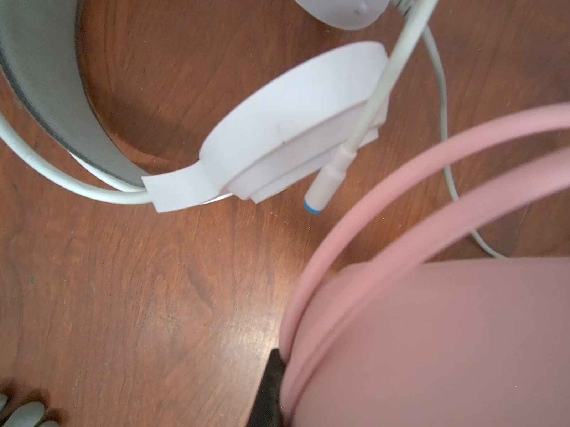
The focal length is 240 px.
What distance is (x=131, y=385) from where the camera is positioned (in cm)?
19.6

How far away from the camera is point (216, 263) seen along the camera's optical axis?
187mm

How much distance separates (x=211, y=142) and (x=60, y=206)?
6.16 inches

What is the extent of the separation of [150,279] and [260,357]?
107 mm

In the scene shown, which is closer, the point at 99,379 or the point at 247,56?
the point at 247,56

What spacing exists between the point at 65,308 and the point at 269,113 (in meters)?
0.217

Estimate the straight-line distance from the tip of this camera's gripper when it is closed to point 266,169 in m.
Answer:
0.070

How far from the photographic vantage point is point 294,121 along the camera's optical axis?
0.081 meters

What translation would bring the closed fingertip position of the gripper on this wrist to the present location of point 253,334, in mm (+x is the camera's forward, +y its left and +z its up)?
(103, 27, -40)

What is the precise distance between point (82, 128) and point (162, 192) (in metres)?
0.067

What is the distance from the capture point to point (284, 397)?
0.212 ft

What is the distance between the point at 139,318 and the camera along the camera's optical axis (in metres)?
0.189

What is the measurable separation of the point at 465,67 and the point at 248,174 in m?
0.191

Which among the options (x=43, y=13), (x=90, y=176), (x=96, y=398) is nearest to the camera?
(x=43, y=13)

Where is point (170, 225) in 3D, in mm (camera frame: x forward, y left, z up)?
(182, 85, -9)

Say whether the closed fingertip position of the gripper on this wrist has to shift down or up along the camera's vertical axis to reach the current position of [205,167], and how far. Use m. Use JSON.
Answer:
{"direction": "up", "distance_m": 0.074}

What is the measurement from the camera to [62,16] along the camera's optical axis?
0.151 m

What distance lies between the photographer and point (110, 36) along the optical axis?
165 millimetres

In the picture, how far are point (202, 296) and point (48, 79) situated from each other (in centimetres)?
15.6

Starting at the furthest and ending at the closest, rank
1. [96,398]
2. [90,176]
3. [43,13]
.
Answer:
[96,398] > [90,176] > [43,13]

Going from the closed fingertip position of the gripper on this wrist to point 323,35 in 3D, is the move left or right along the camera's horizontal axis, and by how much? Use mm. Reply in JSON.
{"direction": "right", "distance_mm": 26}

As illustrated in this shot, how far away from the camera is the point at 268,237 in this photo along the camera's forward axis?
0.186 metres

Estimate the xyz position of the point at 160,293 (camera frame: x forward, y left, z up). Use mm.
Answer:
(187, 97, -59)

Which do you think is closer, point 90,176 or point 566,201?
point 90,176

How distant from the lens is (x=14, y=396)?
0.629ft

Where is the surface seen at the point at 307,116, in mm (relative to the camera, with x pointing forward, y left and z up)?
(81, -8, 30)

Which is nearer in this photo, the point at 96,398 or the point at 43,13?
the point at 43,13
